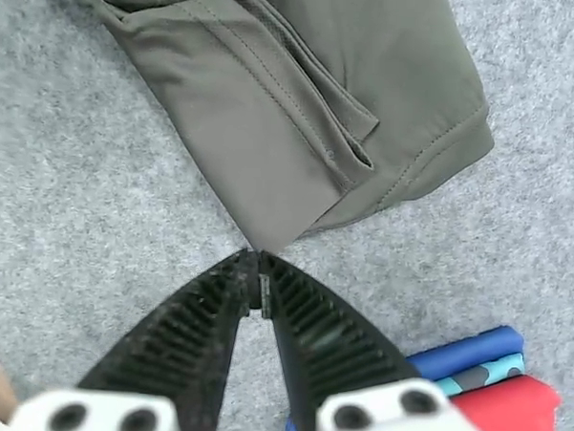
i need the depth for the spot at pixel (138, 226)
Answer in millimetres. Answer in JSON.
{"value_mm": 225}
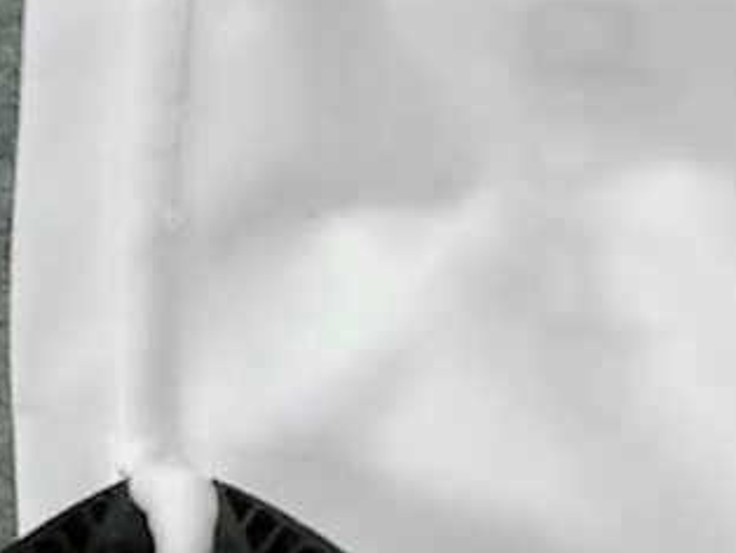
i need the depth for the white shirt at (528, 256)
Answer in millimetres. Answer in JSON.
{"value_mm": 136}
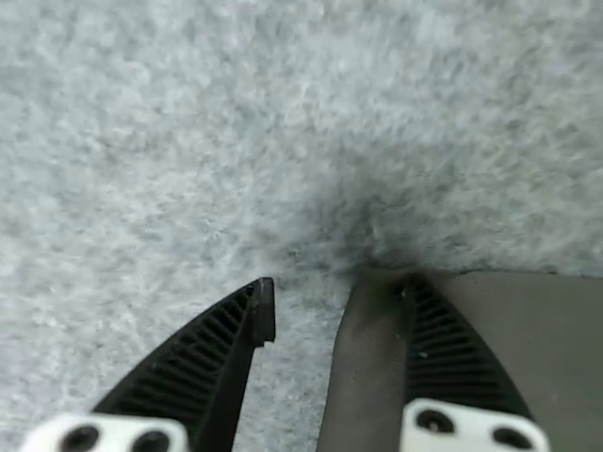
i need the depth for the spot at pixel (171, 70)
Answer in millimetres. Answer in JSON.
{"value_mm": 97}
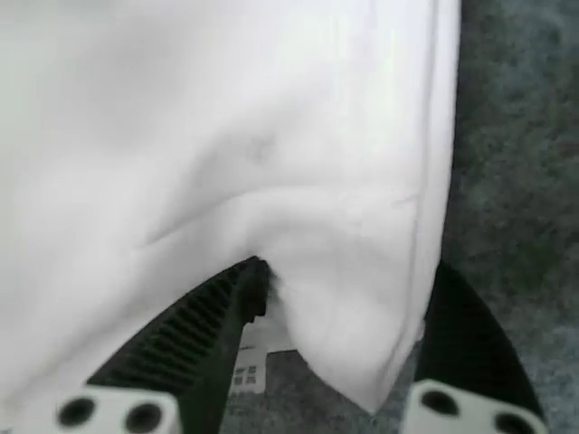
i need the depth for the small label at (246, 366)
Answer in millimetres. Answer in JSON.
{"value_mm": 136}
